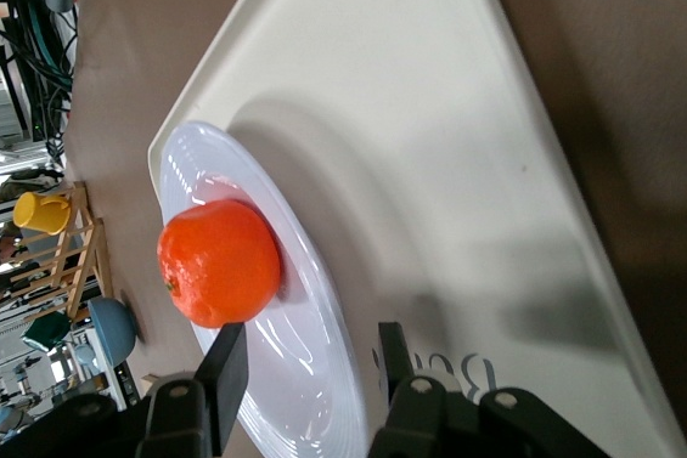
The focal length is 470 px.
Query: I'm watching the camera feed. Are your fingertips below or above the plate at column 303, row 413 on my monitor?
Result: above
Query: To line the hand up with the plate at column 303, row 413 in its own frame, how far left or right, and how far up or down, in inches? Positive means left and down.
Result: [0.5, 4.2]
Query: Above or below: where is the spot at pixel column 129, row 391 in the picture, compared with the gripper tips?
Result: below
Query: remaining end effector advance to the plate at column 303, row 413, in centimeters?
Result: 11.8
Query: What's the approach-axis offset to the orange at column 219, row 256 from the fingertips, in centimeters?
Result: 8.3
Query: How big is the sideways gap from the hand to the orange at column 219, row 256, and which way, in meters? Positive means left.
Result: 0.052
